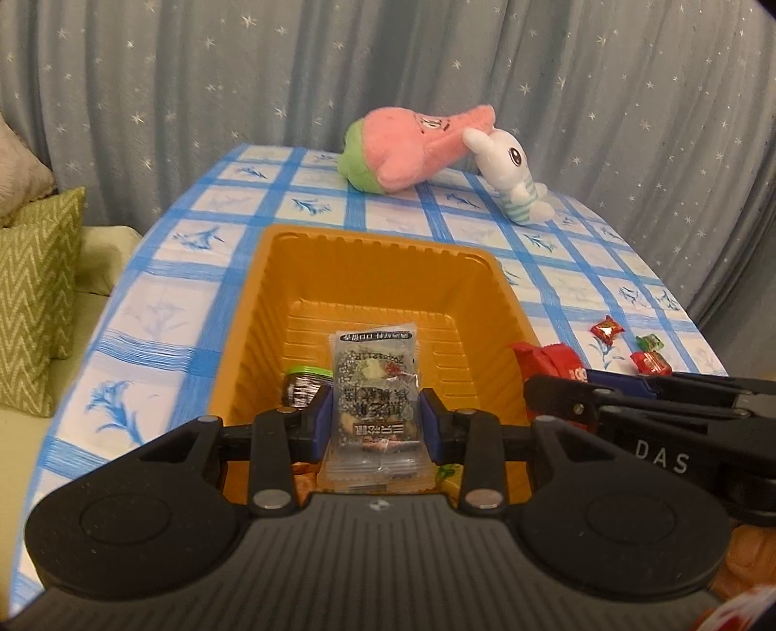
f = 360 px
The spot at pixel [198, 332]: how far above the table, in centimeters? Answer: 0.0 centimetres
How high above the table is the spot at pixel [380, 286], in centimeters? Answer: 1.9 centimetres
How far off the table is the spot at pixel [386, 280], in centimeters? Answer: 2.6 centimetres
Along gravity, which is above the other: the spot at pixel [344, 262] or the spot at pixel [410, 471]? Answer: the spot at pixel [410, 471]
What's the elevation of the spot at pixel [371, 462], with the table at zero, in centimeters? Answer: 9.1 centimetres
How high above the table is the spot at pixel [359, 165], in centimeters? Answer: 4.8 centimetres
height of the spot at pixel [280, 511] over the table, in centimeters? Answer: 15.6 centimetres
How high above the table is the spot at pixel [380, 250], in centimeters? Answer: 5.3 centimetres
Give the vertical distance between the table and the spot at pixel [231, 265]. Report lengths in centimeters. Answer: 0.0 centimetres
